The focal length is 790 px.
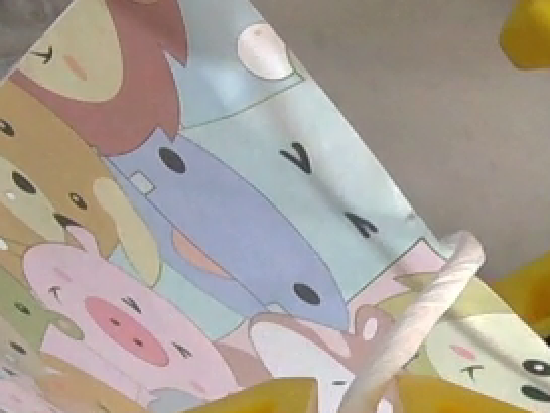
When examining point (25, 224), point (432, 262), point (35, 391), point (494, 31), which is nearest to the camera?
point (432, 262)

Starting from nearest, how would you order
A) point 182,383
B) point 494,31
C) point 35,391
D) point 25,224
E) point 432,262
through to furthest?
point 432,262, point 25,224, point 182,383, point 494,31, point 35,391

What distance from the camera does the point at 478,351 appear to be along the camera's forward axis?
13.7cm

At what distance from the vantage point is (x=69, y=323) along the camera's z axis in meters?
0.234

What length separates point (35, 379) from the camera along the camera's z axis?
28.8cm

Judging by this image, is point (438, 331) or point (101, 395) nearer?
point (438, 331)

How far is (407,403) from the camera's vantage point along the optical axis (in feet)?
0.268

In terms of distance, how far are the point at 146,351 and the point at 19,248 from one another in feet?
0.144

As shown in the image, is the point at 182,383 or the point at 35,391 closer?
the point at 182,383

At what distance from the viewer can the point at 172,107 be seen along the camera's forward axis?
0.464ft

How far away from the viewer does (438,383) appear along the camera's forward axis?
87 millimetres

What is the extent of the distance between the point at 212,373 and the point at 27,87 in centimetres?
9.1

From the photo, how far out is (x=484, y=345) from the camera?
0.134 m

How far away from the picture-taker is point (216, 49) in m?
0.125

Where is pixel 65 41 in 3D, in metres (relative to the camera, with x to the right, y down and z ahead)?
(-0.038, -0.030, 0.144)

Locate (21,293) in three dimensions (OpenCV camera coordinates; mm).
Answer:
(-71, 24, 233)

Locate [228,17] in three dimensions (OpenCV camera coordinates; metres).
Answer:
(-0.007, -0.029, 0.118)

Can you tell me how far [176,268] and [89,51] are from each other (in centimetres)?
5.8

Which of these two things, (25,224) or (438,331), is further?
(25,224)

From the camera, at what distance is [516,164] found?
0.899ft

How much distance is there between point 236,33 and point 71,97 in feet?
0.159

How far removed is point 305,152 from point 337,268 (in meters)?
0.028

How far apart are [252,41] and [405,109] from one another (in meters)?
0.163
